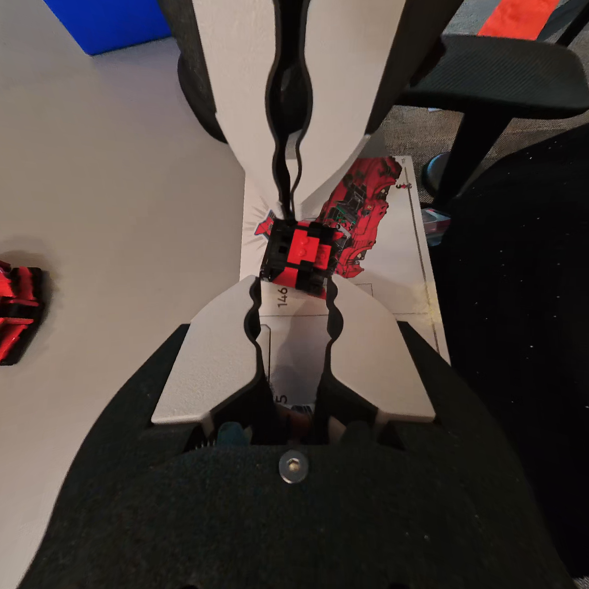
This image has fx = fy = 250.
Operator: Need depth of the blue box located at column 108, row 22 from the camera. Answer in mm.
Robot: 218 mm
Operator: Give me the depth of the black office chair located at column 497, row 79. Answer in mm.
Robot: 257 mm
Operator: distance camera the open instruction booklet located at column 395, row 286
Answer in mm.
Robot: 158 mm
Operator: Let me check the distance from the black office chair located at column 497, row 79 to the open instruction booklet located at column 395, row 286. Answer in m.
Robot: 0.281 m
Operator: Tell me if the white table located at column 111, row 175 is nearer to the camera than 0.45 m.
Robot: Yes
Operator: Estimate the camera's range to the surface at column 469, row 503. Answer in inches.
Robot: 1.8 in
